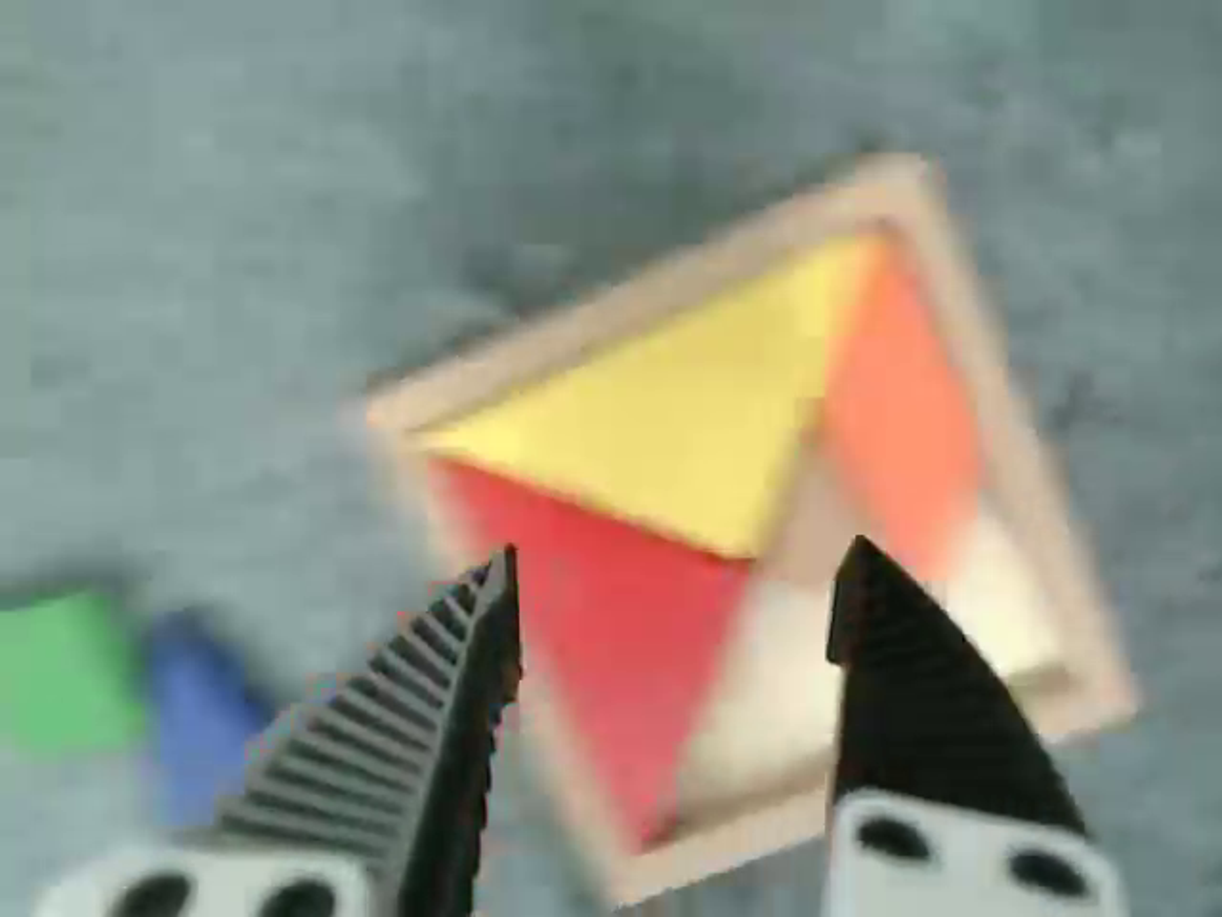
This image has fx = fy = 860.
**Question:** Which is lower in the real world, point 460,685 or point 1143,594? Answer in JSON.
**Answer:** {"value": "point 1143,594"}

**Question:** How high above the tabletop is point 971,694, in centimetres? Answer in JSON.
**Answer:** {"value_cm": 8.3}

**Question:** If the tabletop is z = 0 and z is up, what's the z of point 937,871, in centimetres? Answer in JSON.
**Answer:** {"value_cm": 10.8}

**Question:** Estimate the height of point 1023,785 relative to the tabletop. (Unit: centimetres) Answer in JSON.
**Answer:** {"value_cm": 9.6}

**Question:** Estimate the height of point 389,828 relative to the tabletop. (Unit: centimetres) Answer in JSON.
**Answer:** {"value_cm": 10.2}

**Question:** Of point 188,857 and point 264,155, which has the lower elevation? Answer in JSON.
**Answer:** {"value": "point 264,155"}

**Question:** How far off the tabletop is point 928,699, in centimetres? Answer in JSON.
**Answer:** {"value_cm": 8.5}

